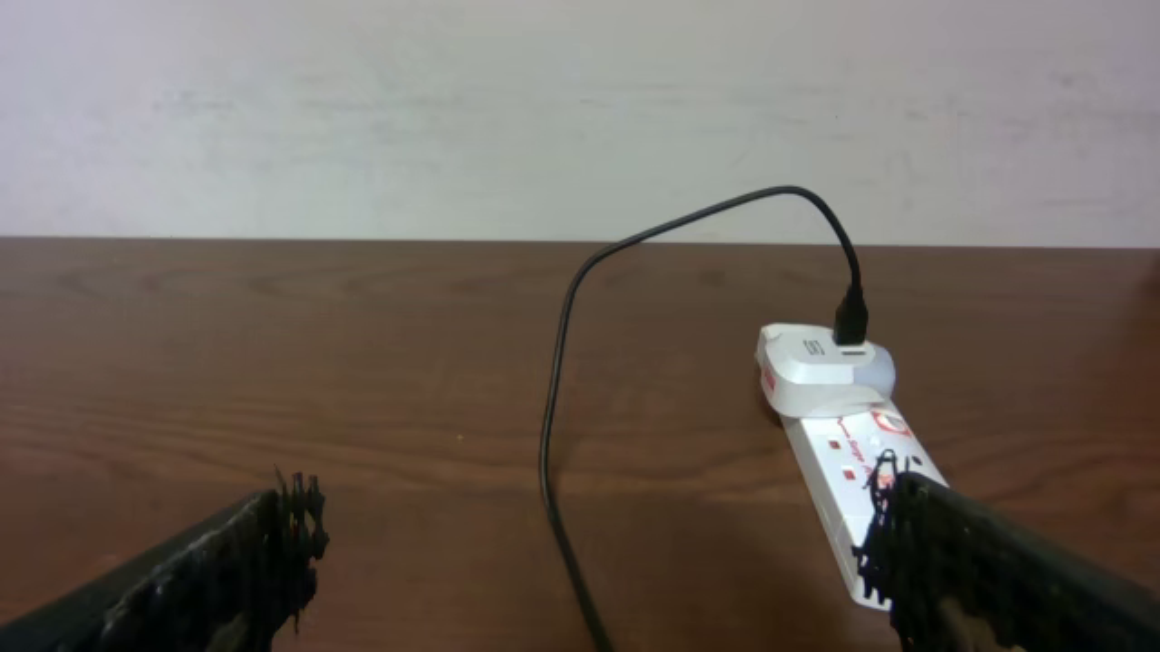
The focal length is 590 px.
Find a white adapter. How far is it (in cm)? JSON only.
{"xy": [827, 381], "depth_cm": 32.4}
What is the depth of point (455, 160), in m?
0.589
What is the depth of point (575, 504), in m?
0.312
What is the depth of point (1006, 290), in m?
0.496
